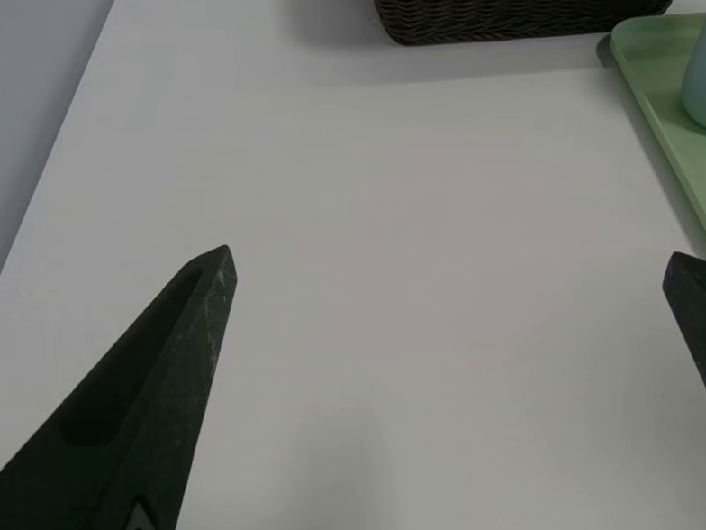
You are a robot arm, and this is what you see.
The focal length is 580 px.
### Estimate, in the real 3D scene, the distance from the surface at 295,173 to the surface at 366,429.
Roughly 19.2 cm

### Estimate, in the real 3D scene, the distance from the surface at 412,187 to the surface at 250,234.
Roughly 10.9 cm

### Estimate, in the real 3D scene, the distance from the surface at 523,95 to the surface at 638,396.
Roughly 25.0 cm

